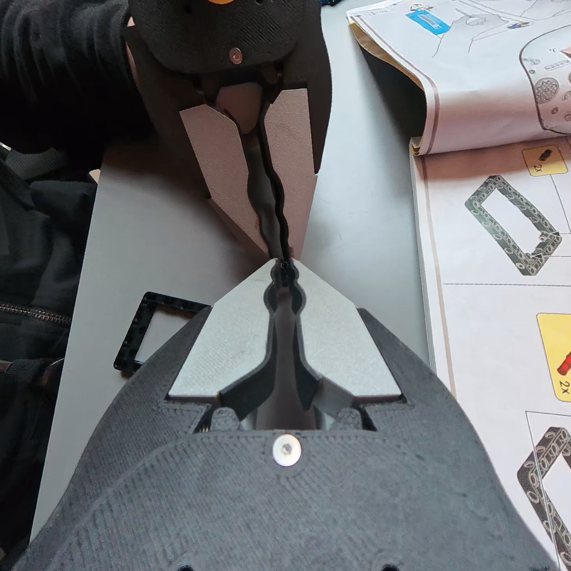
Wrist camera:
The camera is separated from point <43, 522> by 14.5 centimetres.
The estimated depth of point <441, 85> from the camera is 14.0 centimetres.
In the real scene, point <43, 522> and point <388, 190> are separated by 30.9 centimetres, point to point.
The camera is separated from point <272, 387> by 7.7 centimetres.
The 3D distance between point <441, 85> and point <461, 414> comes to 17.5 centimetres.
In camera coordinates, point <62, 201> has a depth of 21.7 centimetres.
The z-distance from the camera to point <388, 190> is 17.5 centimetres.
